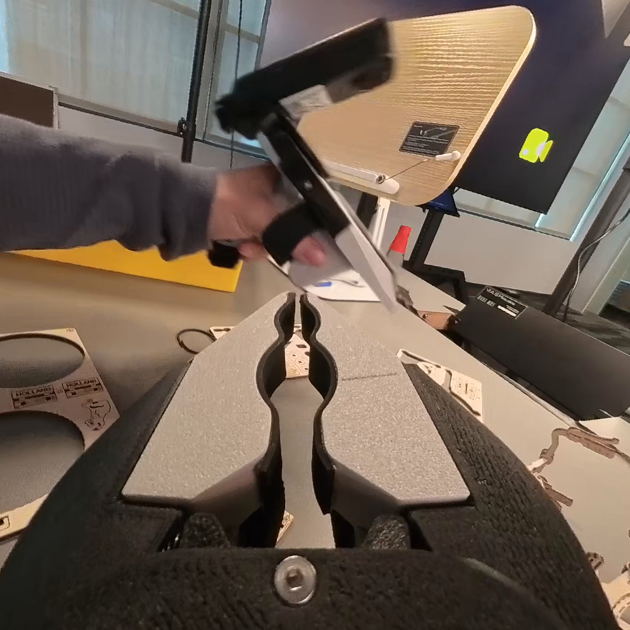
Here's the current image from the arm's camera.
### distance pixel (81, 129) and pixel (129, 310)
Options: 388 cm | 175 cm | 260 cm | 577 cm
260 cm

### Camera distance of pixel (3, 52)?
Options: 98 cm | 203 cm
203 cm

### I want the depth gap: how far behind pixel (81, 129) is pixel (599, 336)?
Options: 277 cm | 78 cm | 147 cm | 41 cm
147 cm

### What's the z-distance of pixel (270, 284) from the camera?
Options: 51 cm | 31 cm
51 cm

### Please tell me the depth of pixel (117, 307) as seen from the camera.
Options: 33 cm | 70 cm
33 cm

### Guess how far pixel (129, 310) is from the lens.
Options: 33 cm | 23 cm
33 cm

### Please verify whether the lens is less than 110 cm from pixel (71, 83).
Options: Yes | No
No

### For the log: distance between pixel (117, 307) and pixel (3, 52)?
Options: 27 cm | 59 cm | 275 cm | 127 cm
275 cm

